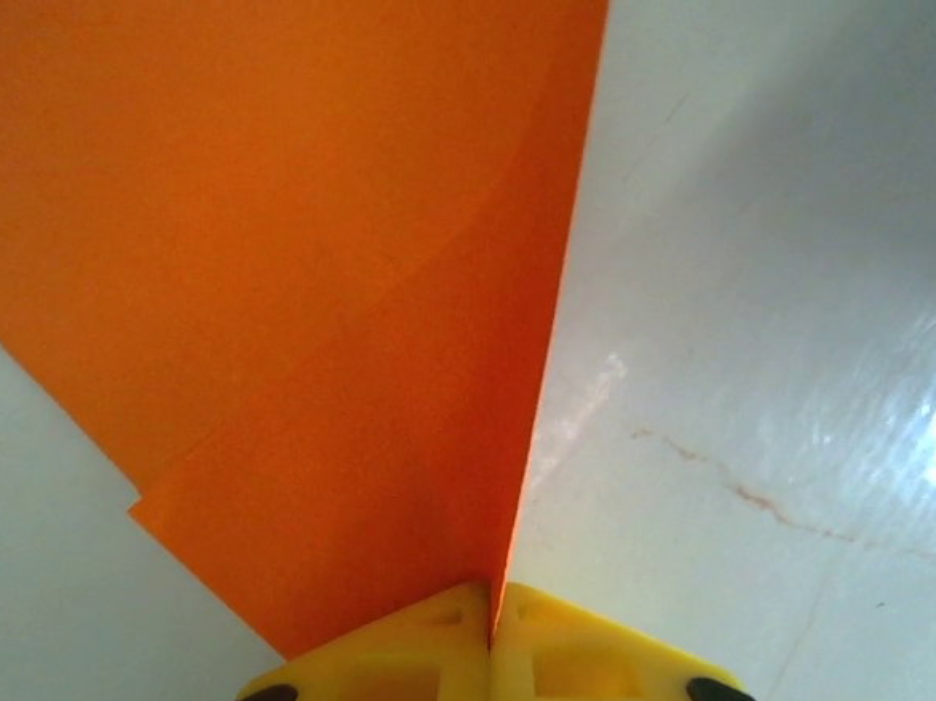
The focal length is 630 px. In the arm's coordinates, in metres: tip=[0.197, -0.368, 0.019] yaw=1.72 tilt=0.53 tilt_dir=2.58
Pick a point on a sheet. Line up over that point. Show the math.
Sheet: at (289, 318)
Where the gripper would land: (487, 611)
Offset right in the picture ~ -0.028 m
Offset up in the picture ~ 0.044 m
Picture right, in the arm's axes = (cos(yaw), sin(yaw)) = (cos(1.72), sin(1.72)) = (-0.149, 0.989)
Picture up, in the arm's axes = (-sin(yaw), cos(yaw)) = (-0.989, -0.149)
Move = offset right * picture right + offset up * picture up = -0.028 * (-0.149, 0.989) + 0.044 * (-0.989, -0.149) = (-0.039, -0.034) m
Goal = tip + move = (0.197, -0.368) + (-0.039, -0.034) = (0.158, -0.402) m
Distance to move = sqrt((-0.039)**2 + (-0.034)**2) = 0.052 m
Lined up before the move (within 0.02 m)? 0.052 >= 0.02, so no
